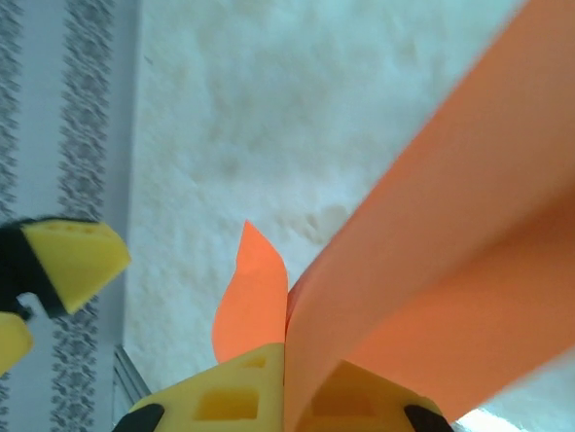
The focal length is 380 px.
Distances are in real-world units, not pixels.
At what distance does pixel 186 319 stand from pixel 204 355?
0.185 ft

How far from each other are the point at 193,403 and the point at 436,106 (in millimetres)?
170

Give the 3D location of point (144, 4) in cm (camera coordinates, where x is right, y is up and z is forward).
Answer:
(-23.4, 34.5, 61.9)

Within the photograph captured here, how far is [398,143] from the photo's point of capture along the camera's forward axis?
20.1 centimetres

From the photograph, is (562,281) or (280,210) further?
(280,210)

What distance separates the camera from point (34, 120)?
613 mm

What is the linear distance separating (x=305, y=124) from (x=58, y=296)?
18.6cm

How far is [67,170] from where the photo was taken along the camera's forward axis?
25.27 inches

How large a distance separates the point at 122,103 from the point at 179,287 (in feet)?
1.328

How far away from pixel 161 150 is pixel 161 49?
0.147 meters

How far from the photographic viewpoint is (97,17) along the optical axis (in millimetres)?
654

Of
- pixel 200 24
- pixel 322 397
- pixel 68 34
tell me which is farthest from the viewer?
pixel 68 34

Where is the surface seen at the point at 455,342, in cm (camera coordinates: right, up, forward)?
(7.5, -5.7, 17.1)

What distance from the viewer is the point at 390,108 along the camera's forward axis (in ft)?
0.675

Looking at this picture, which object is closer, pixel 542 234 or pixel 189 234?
pixel 542 234

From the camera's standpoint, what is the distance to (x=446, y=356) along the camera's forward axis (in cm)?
17.4

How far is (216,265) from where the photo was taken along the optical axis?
14.58 inches

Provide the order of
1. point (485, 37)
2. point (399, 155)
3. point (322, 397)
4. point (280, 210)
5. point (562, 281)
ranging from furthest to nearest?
point (280, 210) > point (399, 155) > point (485, 37) > point (562, 281) > point (322, 397)

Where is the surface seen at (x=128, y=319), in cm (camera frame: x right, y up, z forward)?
(-26.3, -17.2, 62.8)

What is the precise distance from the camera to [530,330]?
0.485 feet

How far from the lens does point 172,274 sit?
46.6 centimetres

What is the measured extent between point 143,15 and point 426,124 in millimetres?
595

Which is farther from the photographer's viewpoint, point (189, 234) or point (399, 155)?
point (189, 234)
